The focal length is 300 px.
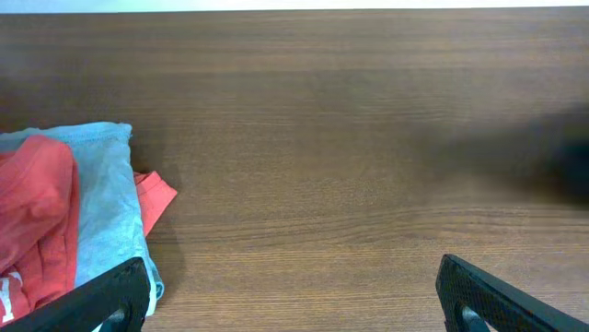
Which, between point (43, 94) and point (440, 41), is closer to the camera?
point (43, 94)

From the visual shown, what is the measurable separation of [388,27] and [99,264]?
1.799 ft

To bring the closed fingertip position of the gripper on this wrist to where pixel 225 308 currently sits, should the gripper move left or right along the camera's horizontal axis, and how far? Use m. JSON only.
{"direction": "left", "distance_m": 0.076}

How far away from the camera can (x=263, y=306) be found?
0.327 m

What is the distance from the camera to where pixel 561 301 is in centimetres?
33.4

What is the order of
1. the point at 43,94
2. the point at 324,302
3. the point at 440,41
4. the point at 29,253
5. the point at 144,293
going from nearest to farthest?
the point at 144,293, the point at 29,253, the point at 324,302, the point at 43,94, the point at 440,41

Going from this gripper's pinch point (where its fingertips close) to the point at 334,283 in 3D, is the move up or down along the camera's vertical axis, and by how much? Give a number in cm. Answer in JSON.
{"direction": "down", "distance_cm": 9.9}

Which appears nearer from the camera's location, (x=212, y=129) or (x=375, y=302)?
(x=375, y=302)

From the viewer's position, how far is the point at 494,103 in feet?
1.492

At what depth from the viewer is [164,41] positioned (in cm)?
50.1

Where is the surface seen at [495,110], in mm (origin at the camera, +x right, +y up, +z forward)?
(304, 86, 450)

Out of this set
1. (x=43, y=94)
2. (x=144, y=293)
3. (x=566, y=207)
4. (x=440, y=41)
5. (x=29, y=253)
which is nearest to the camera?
(x=144, y=293)

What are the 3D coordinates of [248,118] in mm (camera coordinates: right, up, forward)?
(-69, 70, 436)

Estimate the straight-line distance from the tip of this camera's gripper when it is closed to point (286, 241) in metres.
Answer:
0.269

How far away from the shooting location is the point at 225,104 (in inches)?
17.57

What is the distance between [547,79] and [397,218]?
0.362m

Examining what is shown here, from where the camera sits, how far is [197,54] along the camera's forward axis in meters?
0.489

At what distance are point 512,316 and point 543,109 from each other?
1.721 feet

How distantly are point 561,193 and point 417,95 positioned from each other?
230 millimetres

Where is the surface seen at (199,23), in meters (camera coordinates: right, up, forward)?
(-0.169, 0.251, 0.521)

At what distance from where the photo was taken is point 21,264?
10.05 inches

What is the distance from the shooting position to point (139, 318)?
0.091m

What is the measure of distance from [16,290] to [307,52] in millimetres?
458

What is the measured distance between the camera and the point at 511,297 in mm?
66

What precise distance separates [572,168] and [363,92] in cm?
30.6

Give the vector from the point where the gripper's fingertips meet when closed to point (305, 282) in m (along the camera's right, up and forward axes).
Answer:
(0.012, -0.097, 0.243)

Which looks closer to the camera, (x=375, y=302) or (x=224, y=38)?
(x=375, y=302)
